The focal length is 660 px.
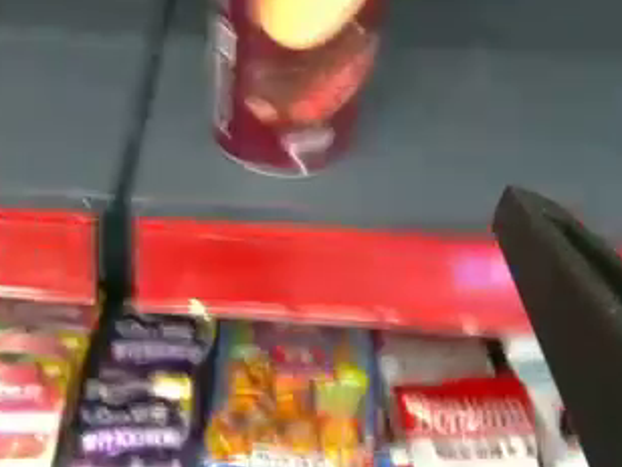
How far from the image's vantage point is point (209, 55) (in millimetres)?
352

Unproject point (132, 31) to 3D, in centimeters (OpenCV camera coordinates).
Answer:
(-10.0, -11.3, 36.1)

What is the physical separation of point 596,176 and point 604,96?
0.072m

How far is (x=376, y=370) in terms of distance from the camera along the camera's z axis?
26.84 inches

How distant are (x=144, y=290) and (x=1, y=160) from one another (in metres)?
0.087

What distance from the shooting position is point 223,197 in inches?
10.76

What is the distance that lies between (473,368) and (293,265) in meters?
0.463

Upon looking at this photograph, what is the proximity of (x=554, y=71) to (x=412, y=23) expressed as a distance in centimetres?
8.1

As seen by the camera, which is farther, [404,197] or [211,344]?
[211,344]

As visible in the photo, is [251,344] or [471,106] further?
[251,344]

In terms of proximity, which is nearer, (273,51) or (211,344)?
(273,51)

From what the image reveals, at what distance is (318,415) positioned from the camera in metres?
0.626

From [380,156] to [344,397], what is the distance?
0.387 meters

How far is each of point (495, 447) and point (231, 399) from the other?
0.241 meters

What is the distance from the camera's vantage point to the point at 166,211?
0.265 m

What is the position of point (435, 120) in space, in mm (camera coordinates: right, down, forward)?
(58, -54, 333)

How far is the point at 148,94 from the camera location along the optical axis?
0.323 metres

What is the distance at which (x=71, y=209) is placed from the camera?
0.858 feet

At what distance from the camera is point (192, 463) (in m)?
0.594

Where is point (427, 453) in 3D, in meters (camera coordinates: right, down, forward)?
(0.101, 0.199, 0.624)

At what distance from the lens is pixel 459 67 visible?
37.2 cm

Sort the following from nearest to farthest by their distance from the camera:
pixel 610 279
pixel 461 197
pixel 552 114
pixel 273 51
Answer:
1. pixel 610 279
2. pixel 273 51
3. pixel 461 197
4. pixel 552 114

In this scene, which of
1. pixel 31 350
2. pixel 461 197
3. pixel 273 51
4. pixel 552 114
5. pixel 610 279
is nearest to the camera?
pixel 610 279
